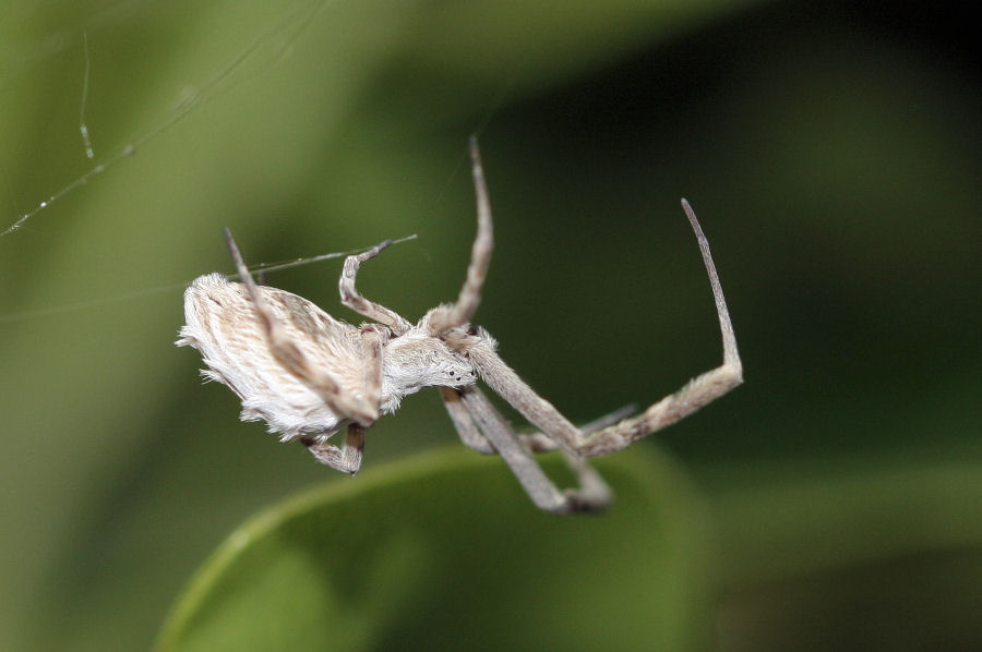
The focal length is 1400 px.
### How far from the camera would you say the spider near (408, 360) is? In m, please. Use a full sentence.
Seen from the camera, the spider near (408, 360) lies at a depth of 0.028 m.

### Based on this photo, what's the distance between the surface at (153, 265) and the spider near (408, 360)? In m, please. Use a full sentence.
A straight line from the surface at (153, 265) to the spider near (408, 360) would be 0.007 m long.

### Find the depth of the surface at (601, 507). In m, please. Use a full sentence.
The distance between the lens and the surface at (601, 507) is 0.031 m.

